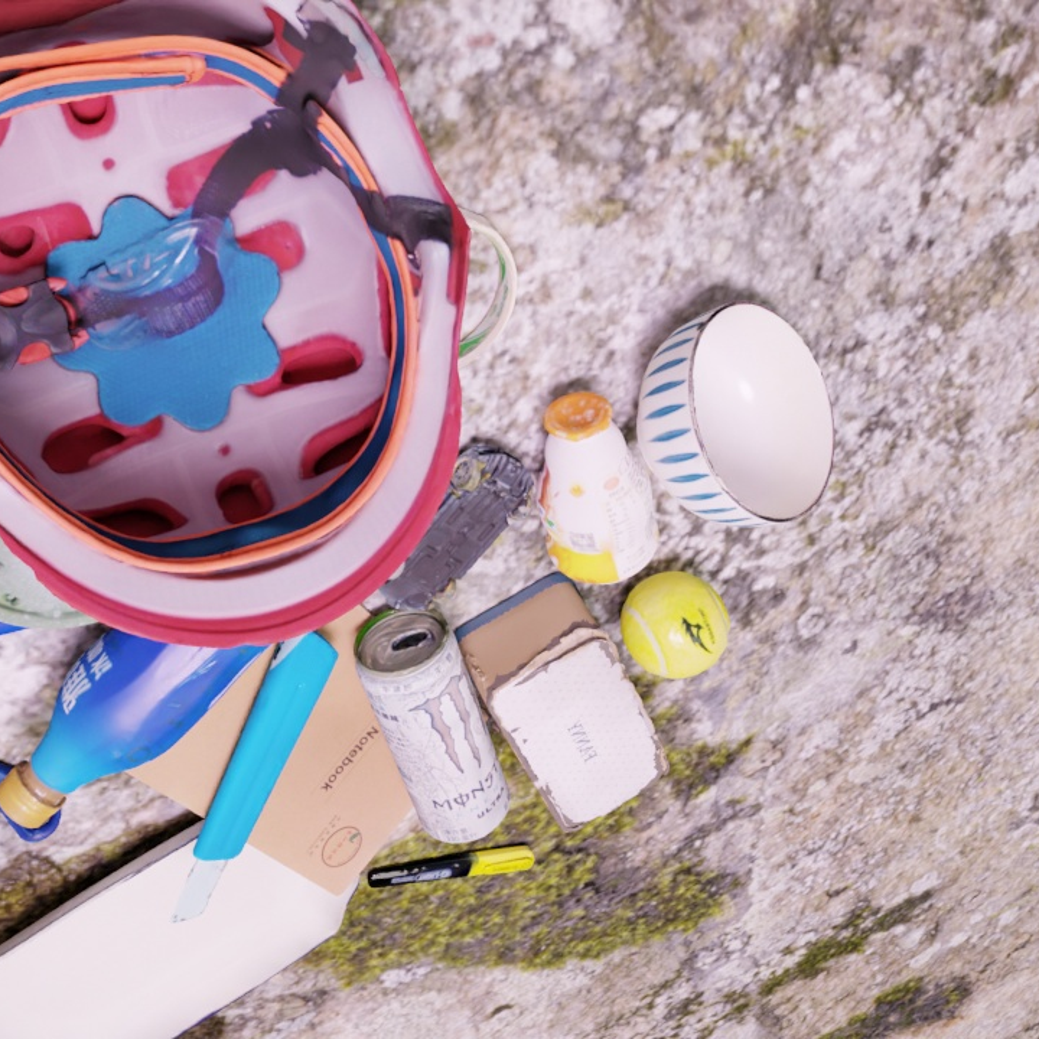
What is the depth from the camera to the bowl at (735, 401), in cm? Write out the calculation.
Edges: (738, 302), (738, 526)
Actual size parallel to the image plane ≈ 11.8 cm
Apparent size = 526 - 302 = 224 px
Focal length ≈ 1320 px
Depth = focal length × actual size / apparent size = 1320 × 11.8 / 224 = 69.5 cm
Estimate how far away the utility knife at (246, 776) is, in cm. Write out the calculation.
Edges: (318, 632), (183, 921)
Actual size parallel to the image plane ≈ 17.5 cm
Apparent size = √((318 - 183)² + (921 - 632)²) = 319 px
Depth = focal length × actual size / apparent size = 1320 × 17.5 / 319 = 72.4 cm
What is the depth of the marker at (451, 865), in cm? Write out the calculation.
Edges: (367, 880), (533, 854)
Actual size parallel to the image plane ≈ 11.7 cm
Apparent size = √((533 - 367)² + (880 - 854)²) = 168 px
Depth = focal length × actual size / apparent size = 1320 × 11.7 / 168 = 91.9 cm
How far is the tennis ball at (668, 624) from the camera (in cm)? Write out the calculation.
Edges: (619, 622), (730, 622)
Actual size parallel to the image plane ≈ 6.7 cm
Apparent size = 730 - 619 = 111 px
Depth = focal length × actual size / apparent size = 1320 × 6.7 / 111 = 79.7 cm
